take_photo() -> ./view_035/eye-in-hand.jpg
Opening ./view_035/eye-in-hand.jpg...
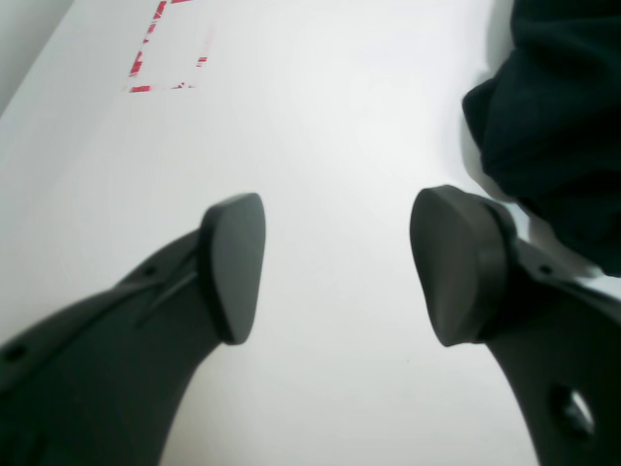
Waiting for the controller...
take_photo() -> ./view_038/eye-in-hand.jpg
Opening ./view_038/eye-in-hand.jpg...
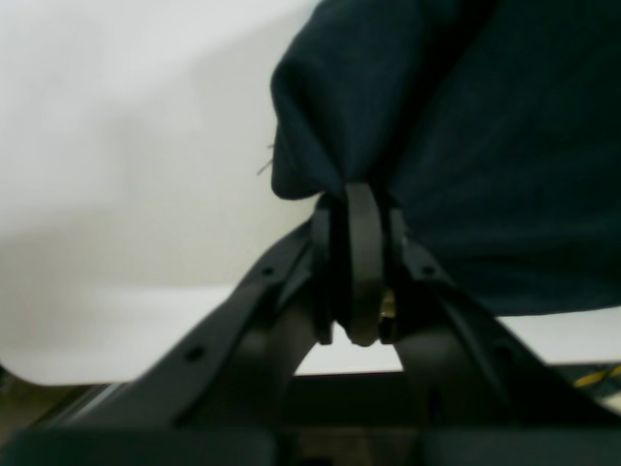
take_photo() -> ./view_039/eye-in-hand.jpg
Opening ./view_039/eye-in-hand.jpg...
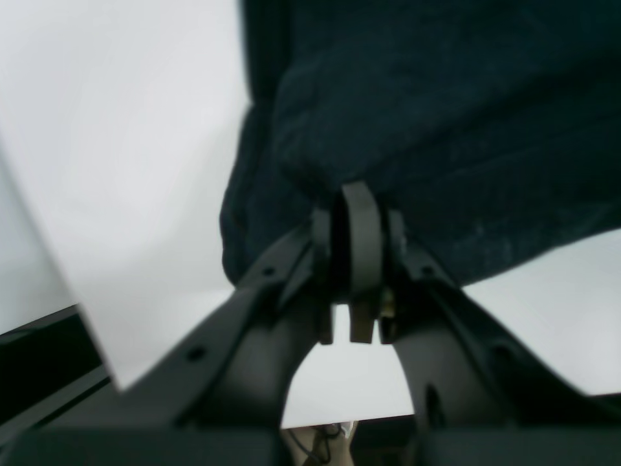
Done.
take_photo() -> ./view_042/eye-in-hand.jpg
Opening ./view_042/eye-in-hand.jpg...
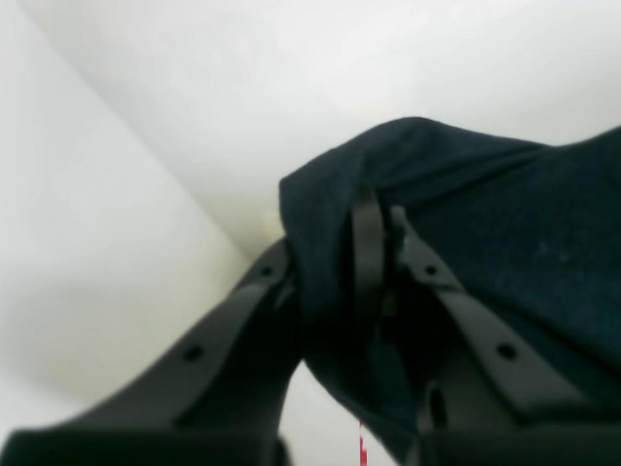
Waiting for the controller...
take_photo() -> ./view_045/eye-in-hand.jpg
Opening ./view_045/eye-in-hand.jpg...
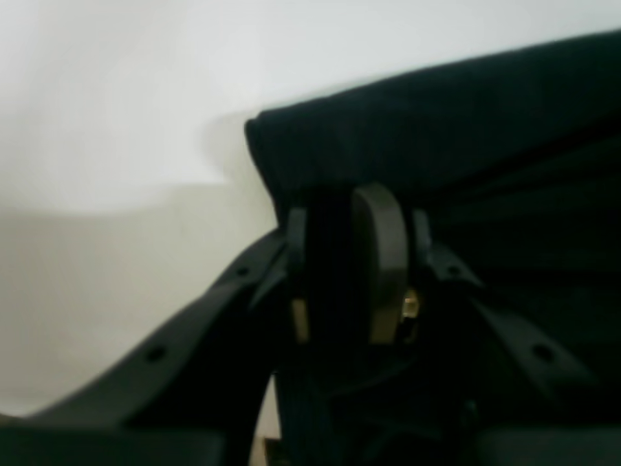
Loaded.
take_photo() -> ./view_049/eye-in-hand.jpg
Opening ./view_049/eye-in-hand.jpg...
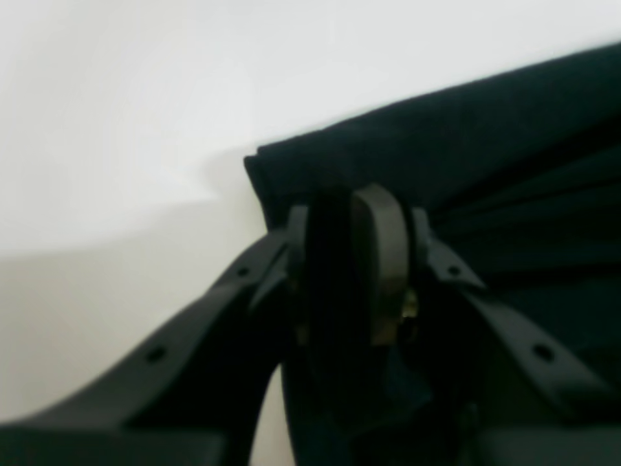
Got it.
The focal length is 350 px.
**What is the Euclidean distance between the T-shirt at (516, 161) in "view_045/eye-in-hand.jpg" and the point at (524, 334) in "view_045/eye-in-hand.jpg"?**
0.074 meters

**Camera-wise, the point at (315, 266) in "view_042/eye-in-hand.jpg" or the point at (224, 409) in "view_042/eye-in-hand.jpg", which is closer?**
the point at (224, 409) in "view_042/eye-in-hand.jpg"

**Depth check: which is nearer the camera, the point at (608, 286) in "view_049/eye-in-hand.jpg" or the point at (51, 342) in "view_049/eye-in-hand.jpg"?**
the point at (608, 286) in "view_049/eye-in-hand.jpg"

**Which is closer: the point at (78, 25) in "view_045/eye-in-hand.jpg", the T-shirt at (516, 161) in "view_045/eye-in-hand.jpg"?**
the T-shirt at (516, 161) in "view_045/eye-in-hand.jpg"

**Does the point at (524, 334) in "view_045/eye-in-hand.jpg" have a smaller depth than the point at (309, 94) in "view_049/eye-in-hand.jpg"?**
yep

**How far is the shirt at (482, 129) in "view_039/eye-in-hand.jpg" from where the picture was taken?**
0.176 meters

